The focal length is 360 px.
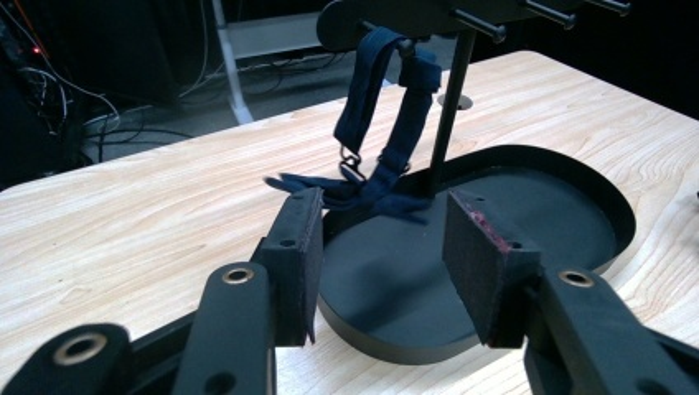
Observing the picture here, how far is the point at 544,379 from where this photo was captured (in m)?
0.06

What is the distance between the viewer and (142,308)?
10.86 inches

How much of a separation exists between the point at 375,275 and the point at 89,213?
0.931ft

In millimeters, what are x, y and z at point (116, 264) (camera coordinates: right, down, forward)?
(-200, 57, 305)

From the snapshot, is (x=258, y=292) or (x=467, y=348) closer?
(x=258, y=292)

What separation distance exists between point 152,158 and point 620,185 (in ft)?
1.71

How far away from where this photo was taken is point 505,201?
360 millimetres

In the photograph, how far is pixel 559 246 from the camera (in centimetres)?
32.0

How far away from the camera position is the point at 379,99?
51.1 centimetres

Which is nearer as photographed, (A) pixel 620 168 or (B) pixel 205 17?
(A) pixel 620 168

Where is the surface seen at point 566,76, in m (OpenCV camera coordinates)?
(0.347, -0.195, 0.570)

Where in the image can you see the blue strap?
(375, 175)

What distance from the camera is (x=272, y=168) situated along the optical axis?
398 millimetres

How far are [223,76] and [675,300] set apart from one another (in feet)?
6.62

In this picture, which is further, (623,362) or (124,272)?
(124,272)

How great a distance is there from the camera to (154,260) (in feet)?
1.01

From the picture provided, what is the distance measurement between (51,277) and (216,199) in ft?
0.48

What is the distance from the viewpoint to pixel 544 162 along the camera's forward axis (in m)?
0.38
